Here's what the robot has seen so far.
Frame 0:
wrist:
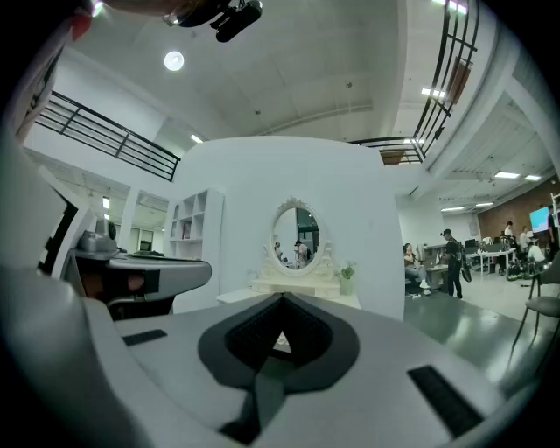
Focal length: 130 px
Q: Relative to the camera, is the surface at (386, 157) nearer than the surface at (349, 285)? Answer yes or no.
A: no
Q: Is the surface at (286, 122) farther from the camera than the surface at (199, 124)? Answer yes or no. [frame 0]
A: yes
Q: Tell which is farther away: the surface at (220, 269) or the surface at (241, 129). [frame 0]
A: the surface at (241, 129)
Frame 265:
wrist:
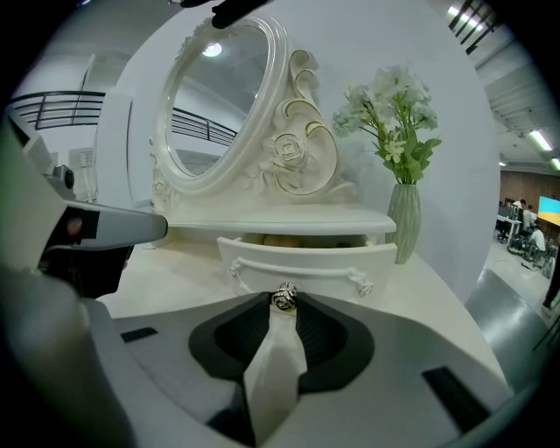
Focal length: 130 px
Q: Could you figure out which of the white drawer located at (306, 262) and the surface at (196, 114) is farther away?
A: the surface at (196, 114)
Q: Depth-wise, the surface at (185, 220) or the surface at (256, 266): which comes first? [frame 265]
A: the surface at (256, 266)
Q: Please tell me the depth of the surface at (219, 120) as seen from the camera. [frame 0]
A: roughly 3.92 m
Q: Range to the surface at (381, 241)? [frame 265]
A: roughly 0.19 m
